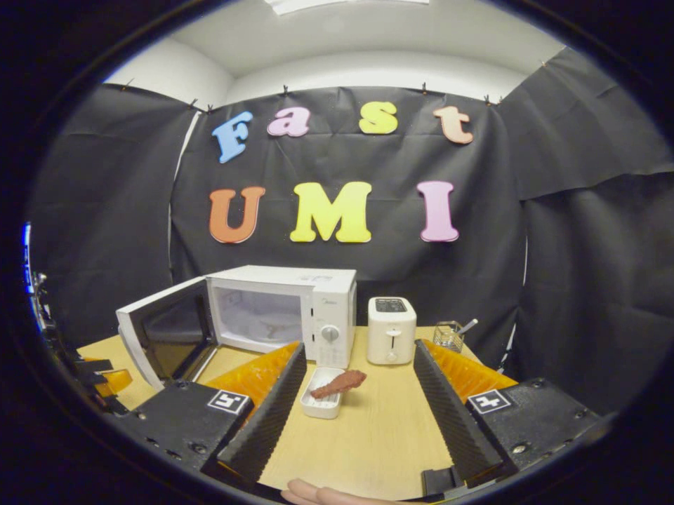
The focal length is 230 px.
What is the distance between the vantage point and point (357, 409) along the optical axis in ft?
1.123

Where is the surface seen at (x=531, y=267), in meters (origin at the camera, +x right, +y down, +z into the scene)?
(0.816, 0.067, 0.685)

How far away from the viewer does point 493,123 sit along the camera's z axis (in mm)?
789

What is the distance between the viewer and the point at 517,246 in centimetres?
76.8

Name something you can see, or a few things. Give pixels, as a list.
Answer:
- microwave (283,308)
- ceiling fixture (350,4)

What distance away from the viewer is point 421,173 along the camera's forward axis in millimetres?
895

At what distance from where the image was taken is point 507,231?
0.784 metres

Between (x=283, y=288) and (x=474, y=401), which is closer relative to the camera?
(x=474, y=401)

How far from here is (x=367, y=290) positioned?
93.6 cm

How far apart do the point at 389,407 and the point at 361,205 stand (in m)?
0.849

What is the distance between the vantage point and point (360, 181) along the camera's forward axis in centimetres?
95.6

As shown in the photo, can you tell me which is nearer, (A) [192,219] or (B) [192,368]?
(B) [192,368]

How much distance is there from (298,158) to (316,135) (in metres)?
0.172

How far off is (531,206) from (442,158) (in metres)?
0.477

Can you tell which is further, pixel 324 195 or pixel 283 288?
pixel 324 195

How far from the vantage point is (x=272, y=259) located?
3.287 feet

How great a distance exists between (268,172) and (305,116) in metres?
0.413

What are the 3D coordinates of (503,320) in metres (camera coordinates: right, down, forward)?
(0.755, 0.354, 0.776)
